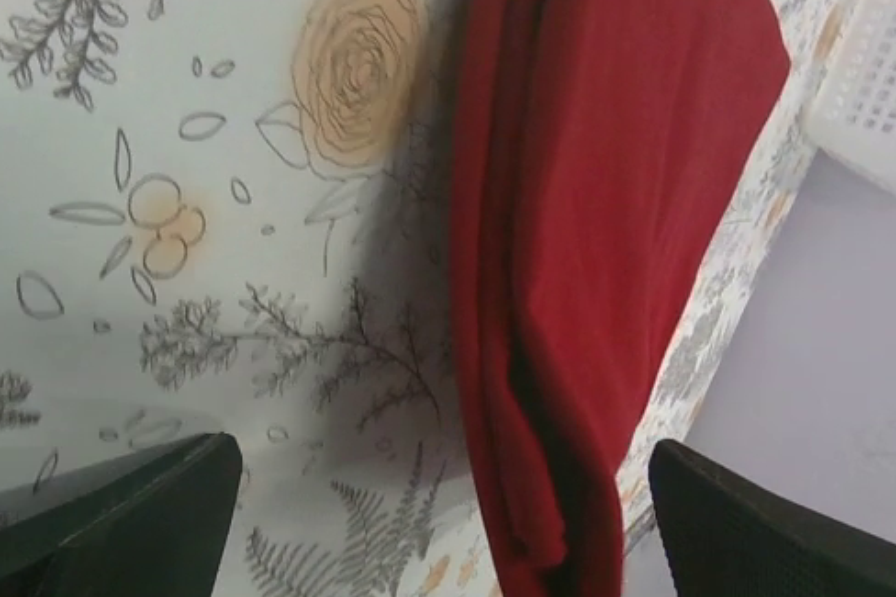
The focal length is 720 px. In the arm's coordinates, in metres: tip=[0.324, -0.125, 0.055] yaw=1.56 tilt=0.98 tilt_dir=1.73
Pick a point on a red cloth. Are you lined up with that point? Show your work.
Red cloth: at (606, 193)
Where the gripper would land if it went straight down: (301, 379)
Error right in the image ≈ 0.084 m
Error up in the image ≈ 0.020 m
Image right, in the arm's axes = (cos(yaw), sin(yaw)) = (cos(1.56), sin(1.56)) = (0.011, 1.000)
Image up, in the arm's axes = (-sin(yaw), cos(yaw)) = (-1.000, 0.011)
Move = error right × image right + error up × image up = 0.084 × (0.011, 1.000) + 0.020 × (-1.000, 0.011) = (-0.019, 0.084) m
Goal = tip + move = (0.324, -0.125) + (-0.019, 0.084) = (0.305, -0.041) m
Distance to move = √((-0.019)² + 0.084²) = 0.086 m
Lined up (within 0.02 m)? 0.086 ≥ 0.02, so no
